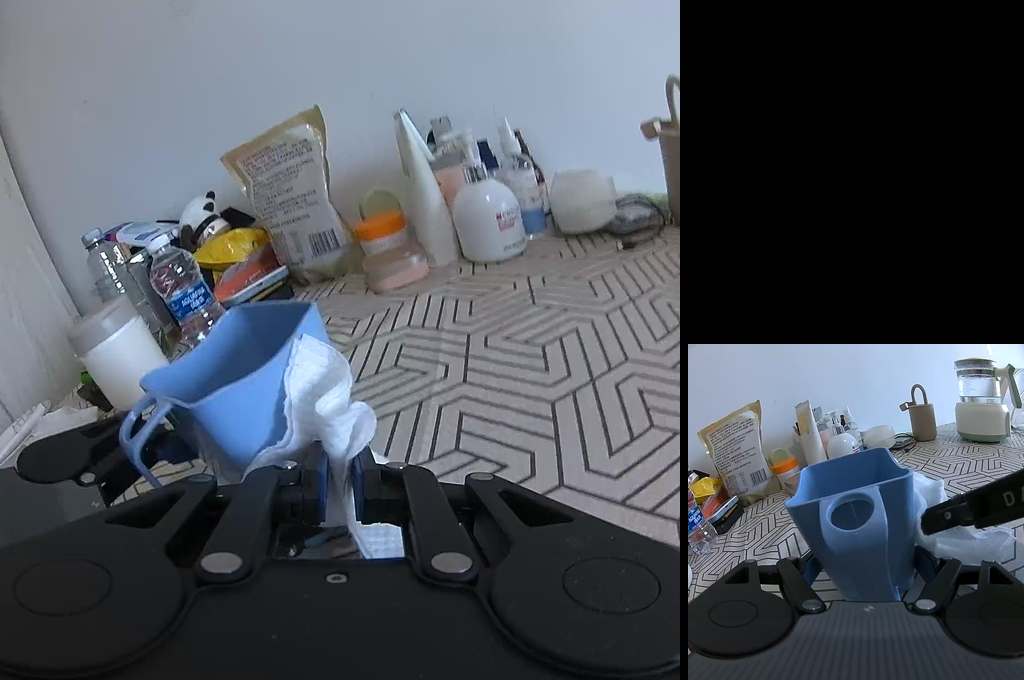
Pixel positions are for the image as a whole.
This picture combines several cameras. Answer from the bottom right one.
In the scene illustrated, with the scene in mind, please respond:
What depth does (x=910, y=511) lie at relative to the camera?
9.5cm

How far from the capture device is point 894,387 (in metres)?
0.495

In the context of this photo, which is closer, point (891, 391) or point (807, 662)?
point (807, 662)

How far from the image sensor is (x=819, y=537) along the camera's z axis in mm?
94

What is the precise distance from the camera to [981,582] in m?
0.063

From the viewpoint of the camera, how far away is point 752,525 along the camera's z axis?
287 millimetres

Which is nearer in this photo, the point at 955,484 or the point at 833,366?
the point at 955,484

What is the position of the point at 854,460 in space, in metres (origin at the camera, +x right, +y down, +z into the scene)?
(-0.001, -0.037, 0.136)

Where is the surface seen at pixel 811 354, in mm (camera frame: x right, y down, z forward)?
(-127, -413, 377)

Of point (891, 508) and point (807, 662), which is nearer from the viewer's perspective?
point (807, 662)

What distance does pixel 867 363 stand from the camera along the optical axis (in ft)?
1.432

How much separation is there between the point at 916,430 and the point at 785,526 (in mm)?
391

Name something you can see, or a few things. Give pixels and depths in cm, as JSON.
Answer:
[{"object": "patterned worktop", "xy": [982, 468], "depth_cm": 26.6}]

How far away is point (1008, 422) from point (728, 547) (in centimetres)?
60.3

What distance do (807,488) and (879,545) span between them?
0.072m

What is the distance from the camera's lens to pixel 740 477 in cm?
33.9

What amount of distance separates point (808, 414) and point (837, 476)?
254 millimetres

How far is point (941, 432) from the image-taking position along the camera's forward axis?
1.644ft
